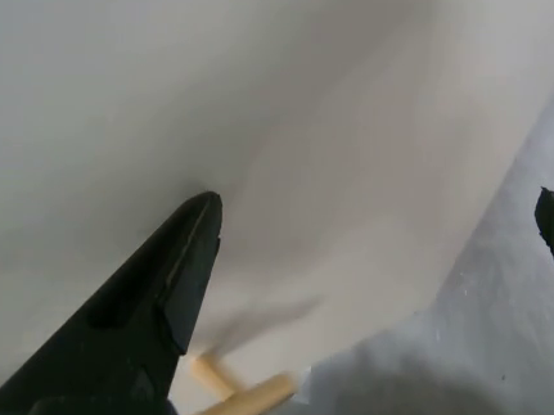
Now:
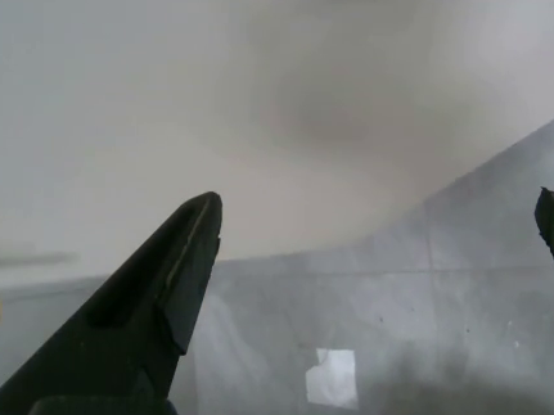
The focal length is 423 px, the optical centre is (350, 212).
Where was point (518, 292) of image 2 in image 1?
[472, 246]
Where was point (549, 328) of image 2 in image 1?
[494, 278]
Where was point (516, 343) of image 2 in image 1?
[464, 290]
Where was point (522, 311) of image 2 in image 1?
[473, 263]
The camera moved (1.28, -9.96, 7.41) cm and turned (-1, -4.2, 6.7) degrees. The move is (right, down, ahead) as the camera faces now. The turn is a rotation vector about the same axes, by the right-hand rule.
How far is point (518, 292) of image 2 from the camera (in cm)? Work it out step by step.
Match in image 1: (472, 246)
Lens distortion: small
With the camera's turn undone = (472, 246) rotated by (1, 4.2, -6.7) degrees = (509, 223)
Disparity in y = 223 - 292 = -69 px
Pixels from centre = 223 - 212 = 11 px
Depth = (focal length × move down - pixels from centre × move ahead) / disparity = (423 × (-9.96) - 11 × 7.41) / (-69) = (-4213.08 - 81.51) / (-69) = -4294.59 / (-69) = 62.2 cm
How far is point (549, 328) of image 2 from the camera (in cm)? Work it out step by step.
Match in image 1: (494, 278)
Lens distortion: small
With the camera's turn undone = (494, 278) rotated by (1, 4.2, -6.7) degrees = (536, 253)
Disparity in y = 253 - 328 = -75 px
Pixels from centre = 253 - 212 = 41 px
Depth = (focal length × move down - pixels from centre × move ahead) / disparity = (423 × (-9.96) - 41 × 7.41) / (-75) = (-4213.08 - 303.81) / (-75) = -4516.89 / (-75) = 60.2 cm
